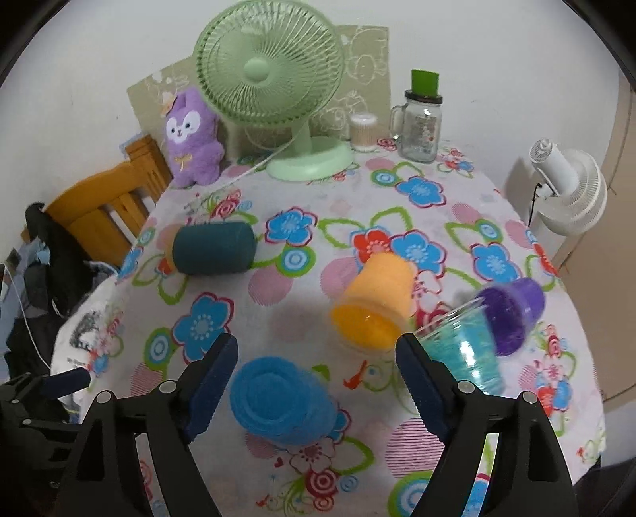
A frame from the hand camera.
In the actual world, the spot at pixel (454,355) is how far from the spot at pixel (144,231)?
20.5 inches.
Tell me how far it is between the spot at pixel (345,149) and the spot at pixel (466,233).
11.1 inches.
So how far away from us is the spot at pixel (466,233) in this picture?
11.5 inches.
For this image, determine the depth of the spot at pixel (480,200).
13.2 inches.
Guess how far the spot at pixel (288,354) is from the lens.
8.9 inches.
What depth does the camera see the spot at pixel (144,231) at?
15.5 inches.
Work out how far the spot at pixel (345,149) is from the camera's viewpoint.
17.2 inches.
